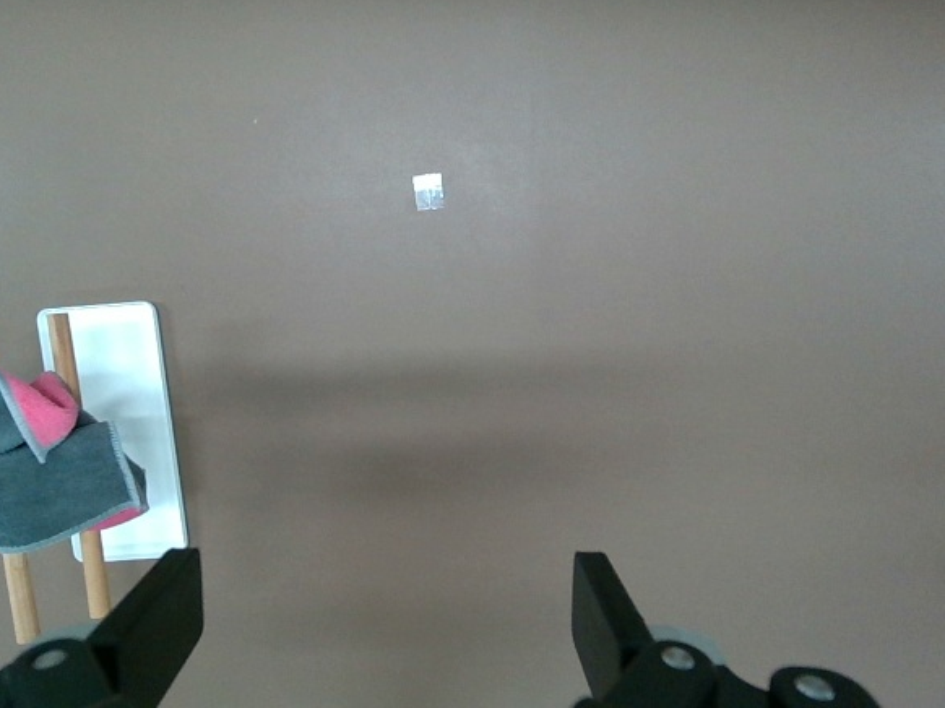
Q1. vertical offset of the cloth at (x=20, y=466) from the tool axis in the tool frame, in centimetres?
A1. Go 5.9 centimetres down.

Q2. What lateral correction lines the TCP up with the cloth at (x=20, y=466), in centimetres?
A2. About 27.5 centimetres left.

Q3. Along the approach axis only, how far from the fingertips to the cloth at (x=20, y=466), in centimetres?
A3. Around 26.4 centimetres to go.

